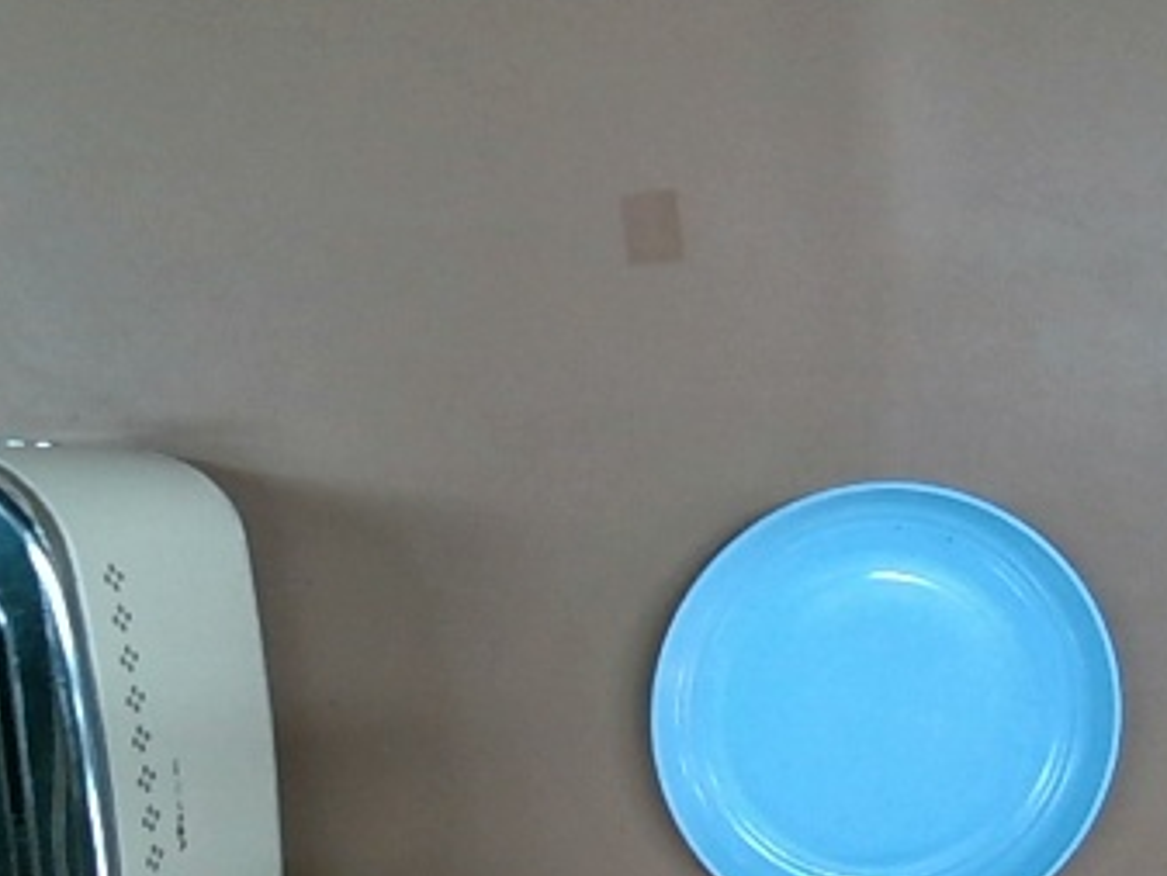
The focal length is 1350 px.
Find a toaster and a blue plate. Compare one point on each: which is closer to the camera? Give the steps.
Toaster: pixel (5, 631), depth ≈ 39.5 cm
Blue plate: pixel (891, 708), depth ≈ 58.0 cm
Compare the depths: 39.5 < 58.0
Answer: toaster
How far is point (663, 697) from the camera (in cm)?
56.1
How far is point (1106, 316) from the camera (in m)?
0.572
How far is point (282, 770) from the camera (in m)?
0.581
